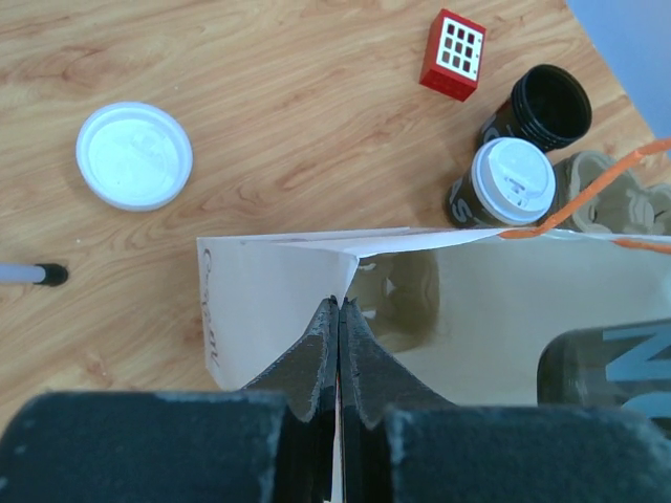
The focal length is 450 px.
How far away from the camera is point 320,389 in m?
0.08

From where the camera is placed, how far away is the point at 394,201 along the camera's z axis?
20.01 inches

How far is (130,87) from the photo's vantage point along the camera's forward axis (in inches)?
17.85

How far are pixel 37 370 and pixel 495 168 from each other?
43.8cm

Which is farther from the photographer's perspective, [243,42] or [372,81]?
[372,81]

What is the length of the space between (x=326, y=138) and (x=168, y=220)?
19.0cm

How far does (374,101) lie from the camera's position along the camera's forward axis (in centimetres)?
53.4

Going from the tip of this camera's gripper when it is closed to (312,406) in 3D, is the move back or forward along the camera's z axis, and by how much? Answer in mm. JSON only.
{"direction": "back", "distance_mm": 81}

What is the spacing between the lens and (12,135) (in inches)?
16.18

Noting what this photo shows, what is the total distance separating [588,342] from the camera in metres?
0.17

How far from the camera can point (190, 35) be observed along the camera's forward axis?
0.49 metres

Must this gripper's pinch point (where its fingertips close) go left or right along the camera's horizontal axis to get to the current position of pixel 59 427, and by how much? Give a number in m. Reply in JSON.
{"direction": "left", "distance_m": 0.021}

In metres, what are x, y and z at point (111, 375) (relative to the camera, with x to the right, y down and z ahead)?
(-0.190, 0.106, 0.386)

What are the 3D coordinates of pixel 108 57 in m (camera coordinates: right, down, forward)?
(-0.227, -0.194, 0.455)

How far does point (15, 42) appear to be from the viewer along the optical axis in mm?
432

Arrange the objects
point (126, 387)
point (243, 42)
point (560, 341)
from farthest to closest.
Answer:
point (243, 42)
point (126, 387)
point (560, 341)

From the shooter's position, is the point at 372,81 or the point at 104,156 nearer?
the point at 104,156

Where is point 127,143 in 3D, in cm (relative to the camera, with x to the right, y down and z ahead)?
(-18.2, -9.5, 39.9)

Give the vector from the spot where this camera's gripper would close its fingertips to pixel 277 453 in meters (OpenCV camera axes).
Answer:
(-0.005, -0.005, -0.117)

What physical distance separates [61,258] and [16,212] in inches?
2.20

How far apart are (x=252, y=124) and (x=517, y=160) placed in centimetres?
27.3

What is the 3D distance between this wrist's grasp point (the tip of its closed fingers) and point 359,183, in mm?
365

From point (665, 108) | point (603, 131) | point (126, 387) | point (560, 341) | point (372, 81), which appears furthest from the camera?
point (665, 108)

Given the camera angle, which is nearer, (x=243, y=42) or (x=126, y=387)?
(x=126, y=387)

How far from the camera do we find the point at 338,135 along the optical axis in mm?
508

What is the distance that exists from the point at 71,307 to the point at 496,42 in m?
0.60

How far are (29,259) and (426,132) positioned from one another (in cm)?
42.9
